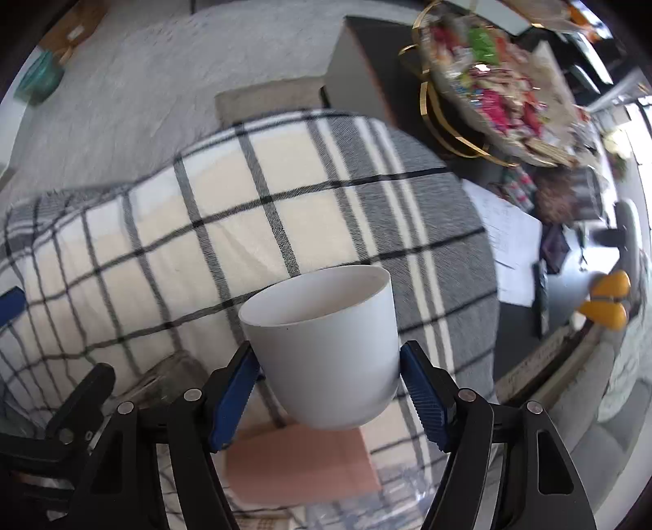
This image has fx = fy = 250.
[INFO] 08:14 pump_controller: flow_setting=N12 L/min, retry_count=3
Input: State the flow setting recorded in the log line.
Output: The flow setting is N12 L/min.
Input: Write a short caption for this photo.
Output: Gripper at a white cup
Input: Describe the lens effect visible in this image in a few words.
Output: Wide-angle, fisheye-like distortion
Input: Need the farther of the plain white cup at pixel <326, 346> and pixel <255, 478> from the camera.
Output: Pixel <255, 478>
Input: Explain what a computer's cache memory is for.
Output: Cache memory keeps frequently used data close to the processor so it can be accessed faster.
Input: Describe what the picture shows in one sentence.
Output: A black gripper with blue pads is positioned around a plain white cup above a surface covered in plaid cloth, with a pink object beneath and a cluttered room behind.
